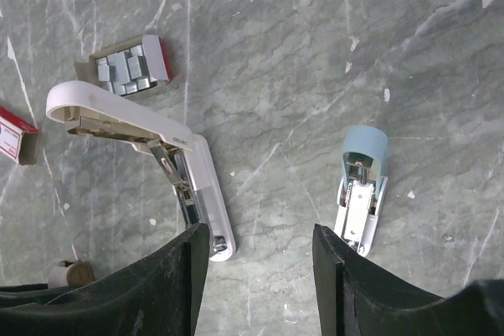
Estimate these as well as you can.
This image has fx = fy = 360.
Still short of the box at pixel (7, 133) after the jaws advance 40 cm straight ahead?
no
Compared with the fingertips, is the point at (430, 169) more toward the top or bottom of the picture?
top
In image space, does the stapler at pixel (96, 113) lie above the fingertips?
yes
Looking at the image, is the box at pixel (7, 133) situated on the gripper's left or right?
left
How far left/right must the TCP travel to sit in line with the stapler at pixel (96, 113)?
left: 9.4 cm
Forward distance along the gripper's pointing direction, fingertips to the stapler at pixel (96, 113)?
~7.9 cm
